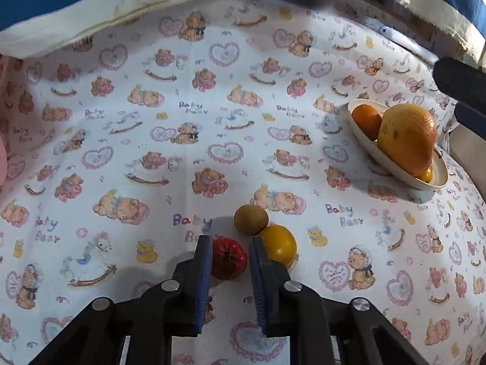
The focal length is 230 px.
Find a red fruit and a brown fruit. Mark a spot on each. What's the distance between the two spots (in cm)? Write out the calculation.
Red fruit: pixel (228, 258), depth ≈ 13.4 cm
Brown fruit: pixel (251, 219), depth ≈ 15.4 cm
Gap in the image plane ≈ 2.6 cm
Depth gap = 15.4 - 13.4 = 2.0 cm
Total distance = √(gap in the image plane² + depth gap²) = √(2.6² + 2.0²) = 3.3 cm
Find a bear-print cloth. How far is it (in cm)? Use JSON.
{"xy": [154, 166], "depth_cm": 20.3}
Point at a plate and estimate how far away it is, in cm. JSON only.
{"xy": [359, 128], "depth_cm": 24.3}
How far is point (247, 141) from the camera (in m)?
0.241
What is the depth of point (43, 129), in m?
0.236
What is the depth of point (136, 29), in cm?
19.5
